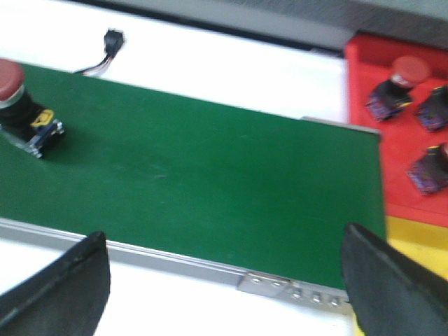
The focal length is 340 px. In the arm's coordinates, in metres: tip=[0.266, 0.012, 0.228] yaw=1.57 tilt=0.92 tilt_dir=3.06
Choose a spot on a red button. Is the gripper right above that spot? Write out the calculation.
Red button: pixel (11, 71)
Going straight down, the gripper lands at: (204, 328)
Offset right in the picture ≈ -0.134 m
Offset up in the picture ≈ 0.133 m
Picture right, in the arm's axes = (cos(yaw), sin(yaw)) = (cos(1.57), sin(1.57)) = (0.001, 1.000)
Picture up, in the arm's axes = (-sin(yaw), cos(yaw)) = (-1.000, 0.001)
Move = offset right * picture right + offset up * picture up = -0.134 * (0.001, 1.000) + 0.133 * (-1.000, 0.001) = (-0.133, -0.134) m
Target = tip + move = (0.266, 0.012) + (-0.133, -0.134) = (0.133, -0.122) m
Distance to move = sqrt((-0.133)^2 + (-0.134)^2) = 0.189 m
Lined up (within 0.02 m)? 0.189 >= 0.02, so no
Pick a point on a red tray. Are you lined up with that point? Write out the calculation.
Red tray: pixel (371, 55)
Going straight down, the gripper lands at: (204, 328)
Offset right in the picture ≈ 0.213 m
Offset up in the picture ≈ 0.323 m
Picture right, in the arm's axes = (cos(yaw), sin(yaw)) = (cos(1.57), sin(1.57)) = (0.001, 1.000)
Picture up, in the arm's axes = (-sin(yaw), cos(yaw)) = (-1.000, 0.001)
Move = offset right * picture right + offset up * picture up = 0.213 * (0.001, 1.000) + 0.323 * (-1.000, 0.001) = (-0.323, 0.213) m
Target = tip + move = (0.266, 0.012) + (-0.323, 0.213) = (-0.057, 0.225) m
Distance to move = sqrt((-0.323)^2 + 0.213^2) = 0.387 m
Lined up (within 0.02 m)? 0.387 >= 0.02, so no
